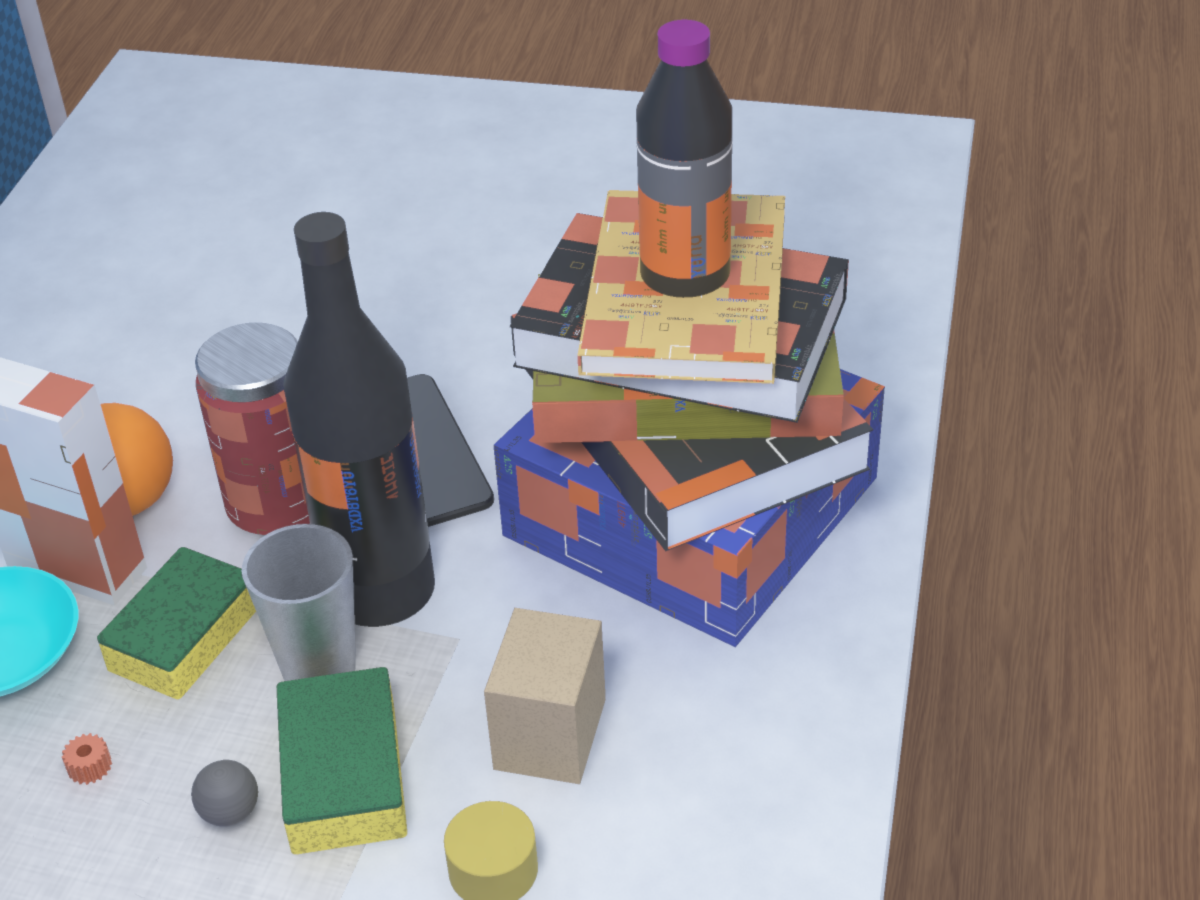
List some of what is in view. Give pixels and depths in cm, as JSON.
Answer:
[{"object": "gear", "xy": [86, 758], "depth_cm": 115.6}, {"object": "sponge", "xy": [339, 761], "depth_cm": 112.1}]

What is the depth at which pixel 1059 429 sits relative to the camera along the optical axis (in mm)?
2276

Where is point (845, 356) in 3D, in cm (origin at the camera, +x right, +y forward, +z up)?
(19.0, 144.1, 7.2)

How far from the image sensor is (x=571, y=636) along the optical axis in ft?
3.726

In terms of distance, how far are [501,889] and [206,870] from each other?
0.182 meters

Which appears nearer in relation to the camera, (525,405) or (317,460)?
(317,460)

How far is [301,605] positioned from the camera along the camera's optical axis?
3.722 ft

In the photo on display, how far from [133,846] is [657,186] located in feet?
1.665

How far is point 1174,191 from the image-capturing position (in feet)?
8.642

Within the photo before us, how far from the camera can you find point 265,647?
1240mm

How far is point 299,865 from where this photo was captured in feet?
3.645

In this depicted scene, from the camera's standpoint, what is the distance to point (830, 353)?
119.9 cm

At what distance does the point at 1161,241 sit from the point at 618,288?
1.579 metres

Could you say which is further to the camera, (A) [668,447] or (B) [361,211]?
(B) [361,211]

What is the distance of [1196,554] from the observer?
2114mm

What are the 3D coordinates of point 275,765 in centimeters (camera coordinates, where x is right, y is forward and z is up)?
(-20.3, 116.7, -19.8)

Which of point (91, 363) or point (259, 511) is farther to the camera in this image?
point (91, 363)

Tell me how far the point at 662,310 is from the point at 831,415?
128mm
